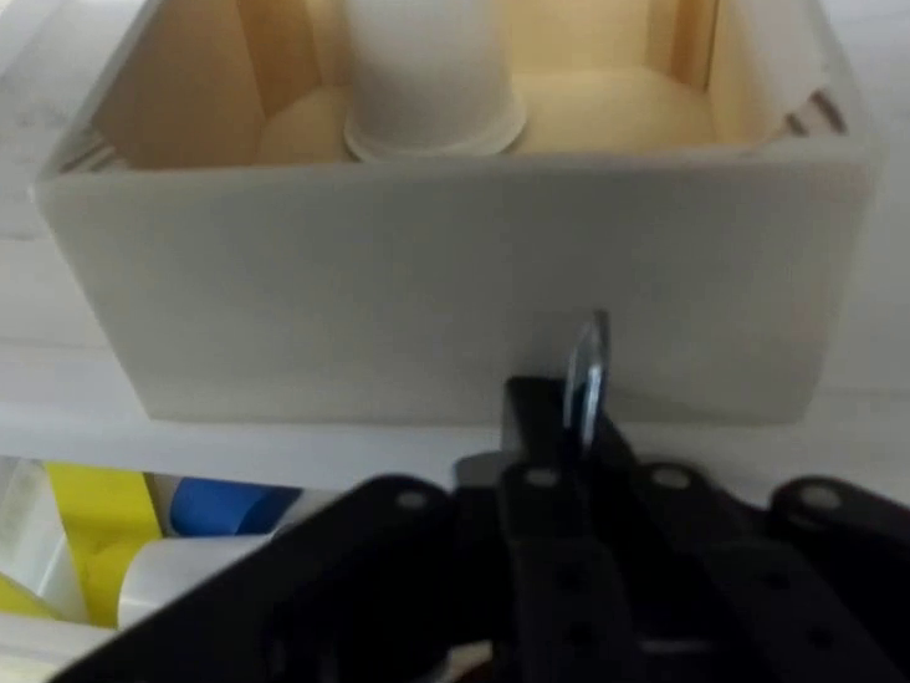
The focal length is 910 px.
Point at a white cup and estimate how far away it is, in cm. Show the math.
Location: (436, 106)
Endpoints: (351, 46), (501, 39)
Size in pixels = √((501 - 351)² + (46 - 39)²) = 150 px
True size ≈ 3.8 cm
Distance = focal length × true size / size in pixels = 910 × 3.8 / 150 = 23.1 cm
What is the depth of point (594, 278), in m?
0.16
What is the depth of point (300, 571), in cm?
10.4
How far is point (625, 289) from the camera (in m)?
0.16
